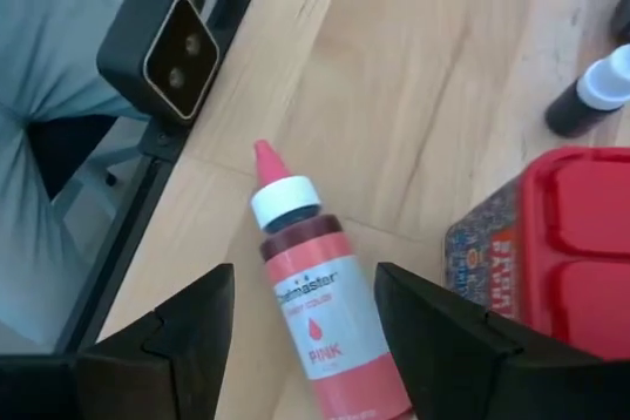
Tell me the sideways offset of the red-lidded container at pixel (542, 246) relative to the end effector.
4.9 cm to the right
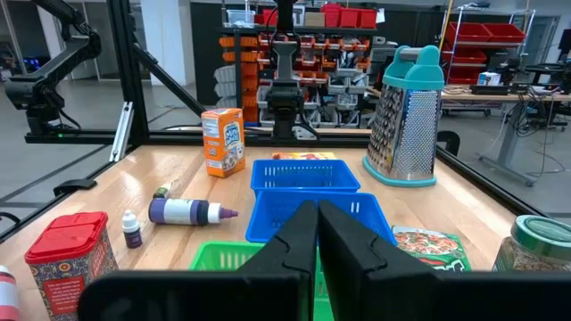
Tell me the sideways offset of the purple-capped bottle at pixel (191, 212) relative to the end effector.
14.1 cm to the left
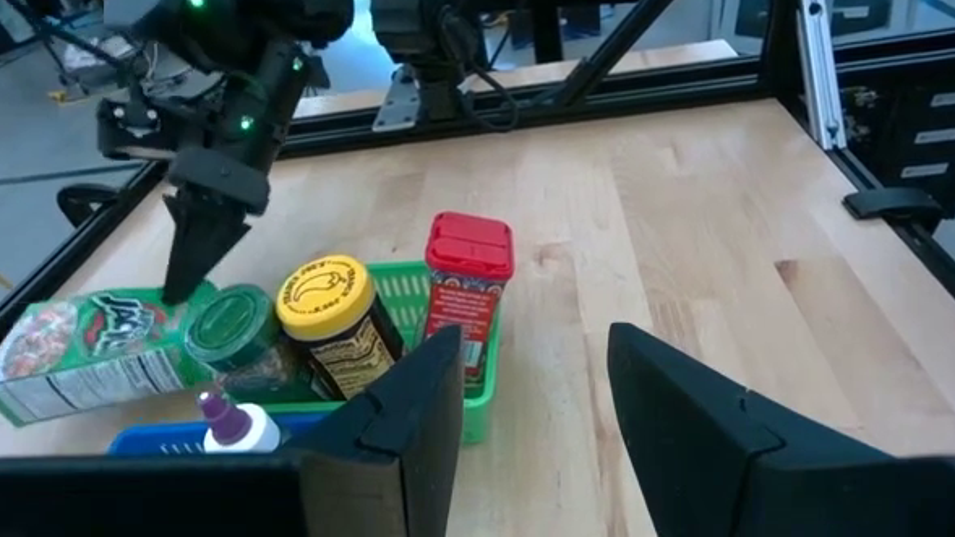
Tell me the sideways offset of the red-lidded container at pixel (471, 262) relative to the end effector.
1.7 cm to the left
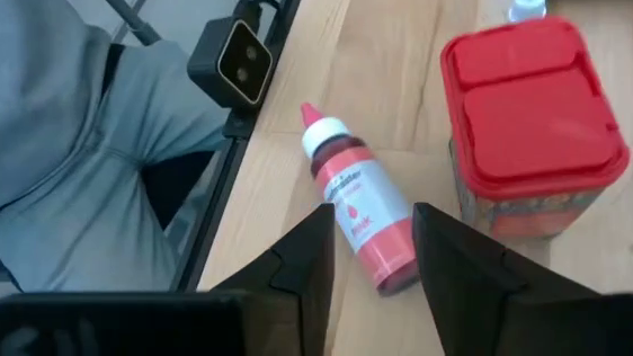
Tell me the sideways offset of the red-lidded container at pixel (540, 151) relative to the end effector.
4.9 cm to the right
